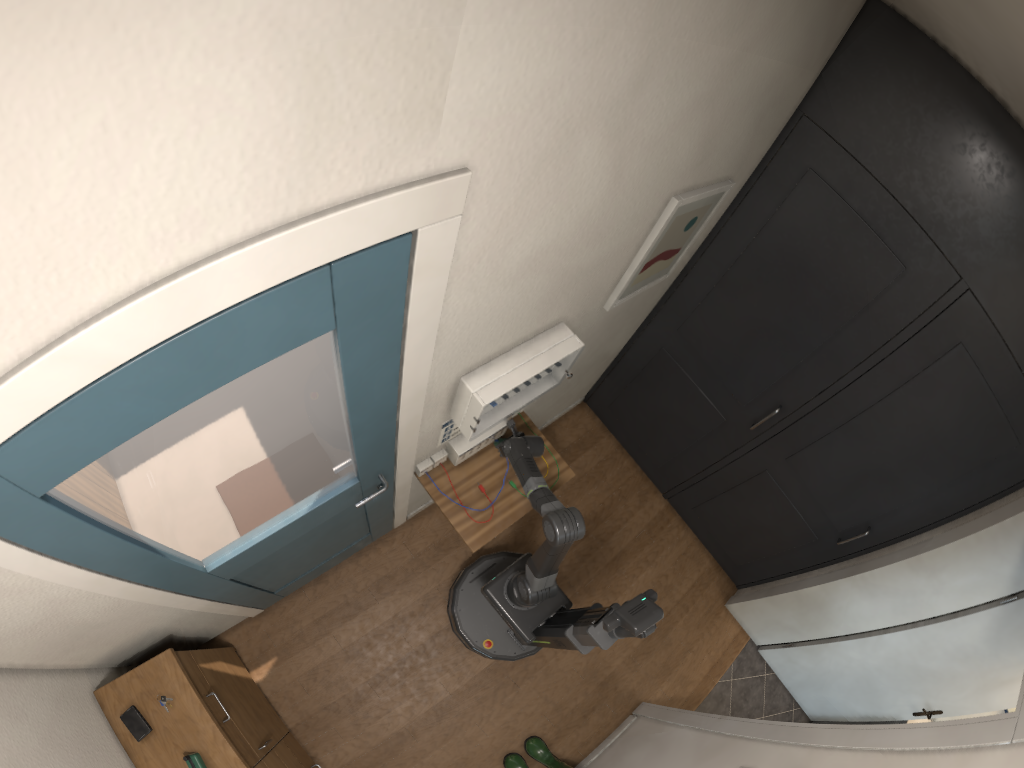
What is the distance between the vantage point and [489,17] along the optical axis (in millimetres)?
392

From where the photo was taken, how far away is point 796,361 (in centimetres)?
168.2

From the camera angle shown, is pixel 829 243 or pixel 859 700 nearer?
pixel 829 243

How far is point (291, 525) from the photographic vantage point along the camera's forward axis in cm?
122.6

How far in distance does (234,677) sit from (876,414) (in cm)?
293.9

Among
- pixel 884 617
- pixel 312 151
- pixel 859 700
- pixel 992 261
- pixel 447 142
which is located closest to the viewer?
pixel 312 151

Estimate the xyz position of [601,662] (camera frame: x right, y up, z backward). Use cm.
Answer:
(49.8, -154.9, -219.2)

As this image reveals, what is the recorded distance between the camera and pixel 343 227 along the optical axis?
20.27 inches

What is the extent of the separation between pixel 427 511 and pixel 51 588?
195.2 cm

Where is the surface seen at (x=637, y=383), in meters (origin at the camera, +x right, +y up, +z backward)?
(0.711, 0.003, -2.532)

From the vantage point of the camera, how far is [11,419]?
30.0cm

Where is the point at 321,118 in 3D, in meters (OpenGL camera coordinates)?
(-0.193, 0.269, -0.382)

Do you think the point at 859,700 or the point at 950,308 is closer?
the point at 950,308

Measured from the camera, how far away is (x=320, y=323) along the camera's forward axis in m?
0.64

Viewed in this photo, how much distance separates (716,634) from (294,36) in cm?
320.3

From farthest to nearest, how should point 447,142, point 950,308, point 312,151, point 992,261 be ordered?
point 950,308 > point 992,261 > point 447,142 > point 312,151

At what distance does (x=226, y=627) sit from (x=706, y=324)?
9.083 feet

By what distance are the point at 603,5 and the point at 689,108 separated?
1.482ft

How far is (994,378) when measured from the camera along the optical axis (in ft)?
3.20

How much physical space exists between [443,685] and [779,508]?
196.1 centimetres

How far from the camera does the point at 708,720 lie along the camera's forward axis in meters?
1.53

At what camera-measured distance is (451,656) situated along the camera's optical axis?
2.05 meters

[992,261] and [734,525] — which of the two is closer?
[992,261]
